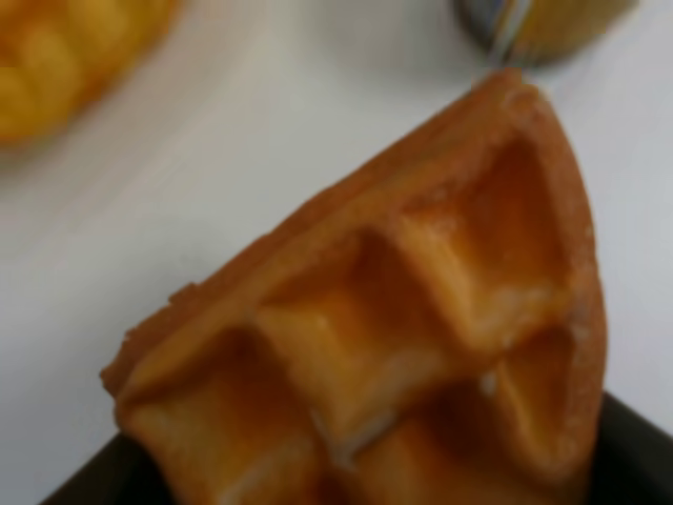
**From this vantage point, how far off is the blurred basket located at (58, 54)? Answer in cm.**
19.5 centimetres

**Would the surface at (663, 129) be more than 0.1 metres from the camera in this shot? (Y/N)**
Y

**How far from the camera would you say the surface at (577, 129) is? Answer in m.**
0.228 metres

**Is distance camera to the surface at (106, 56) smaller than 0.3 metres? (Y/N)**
Y

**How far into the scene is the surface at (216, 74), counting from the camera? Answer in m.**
0.234 metres

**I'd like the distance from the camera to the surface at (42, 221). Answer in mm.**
225 millimetres

